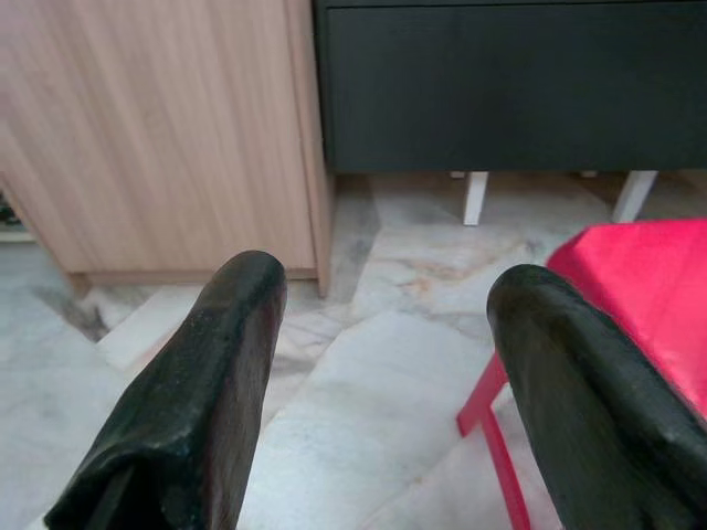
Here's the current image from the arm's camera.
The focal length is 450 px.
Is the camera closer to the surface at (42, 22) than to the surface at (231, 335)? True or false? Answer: False.
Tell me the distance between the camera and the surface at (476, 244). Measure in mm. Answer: 1153
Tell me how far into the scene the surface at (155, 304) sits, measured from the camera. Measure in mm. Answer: 1004
